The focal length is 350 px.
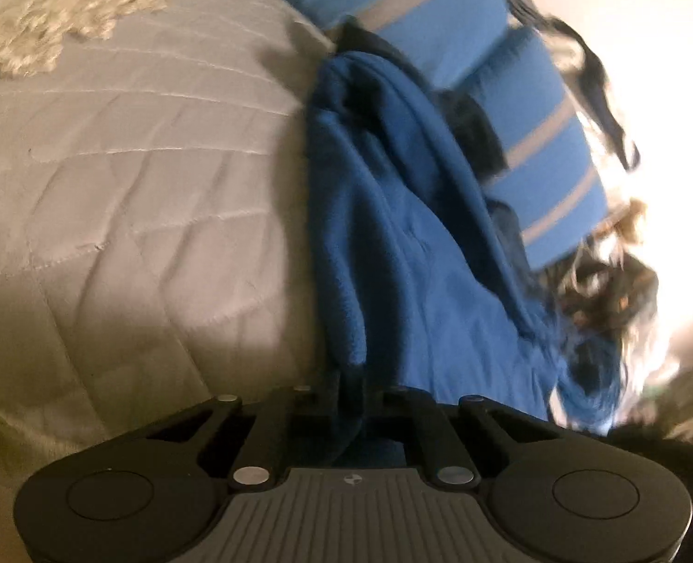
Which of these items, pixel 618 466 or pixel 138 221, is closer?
pixel 618 466

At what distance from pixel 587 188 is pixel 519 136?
0.904ft

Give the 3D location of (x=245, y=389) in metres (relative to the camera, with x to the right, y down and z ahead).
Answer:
(-0.039, 0.041, 0.125)

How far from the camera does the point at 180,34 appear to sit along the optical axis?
0.576 ft

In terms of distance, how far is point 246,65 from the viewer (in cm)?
22.4

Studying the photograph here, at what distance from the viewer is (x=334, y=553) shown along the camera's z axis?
0.040 meters

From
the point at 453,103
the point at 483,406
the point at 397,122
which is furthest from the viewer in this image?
the point at 453,103

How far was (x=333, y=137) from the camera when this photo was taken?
0.697 feet

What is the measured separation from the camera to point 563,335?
27.62 inches

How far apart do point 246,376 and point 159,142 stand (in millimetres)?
113

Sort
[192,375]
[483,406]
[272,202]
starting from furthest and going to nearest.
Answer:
[272,202], [192,375], [483,406]

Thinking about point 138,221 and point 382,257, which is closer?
point 138,221

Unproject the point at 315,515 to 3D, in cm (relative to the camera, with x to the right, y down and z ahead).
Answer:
(-0.5, 3.9, 4.8)

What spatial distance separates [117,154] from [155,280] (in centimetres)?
6.0

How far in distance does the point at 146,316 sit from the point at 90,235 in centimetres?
3.7

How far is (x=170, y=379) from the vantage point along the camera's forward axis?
0.105 meters

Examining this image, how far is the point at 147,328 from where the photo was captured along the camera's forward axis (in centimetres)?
10.5

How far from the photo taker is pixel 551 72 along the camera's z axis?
48.7cm

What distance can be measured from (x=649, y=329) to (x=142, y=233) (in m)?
1.462

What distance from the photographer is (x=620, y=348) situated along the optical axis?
733 mm

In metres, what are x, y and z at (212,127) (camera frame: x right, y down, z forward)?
(-0.074, -0.086, 0.168)

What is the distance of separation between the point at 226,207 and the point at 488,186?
0.595 metres

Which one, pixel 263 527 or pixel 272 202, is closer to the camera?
pixel 263 527
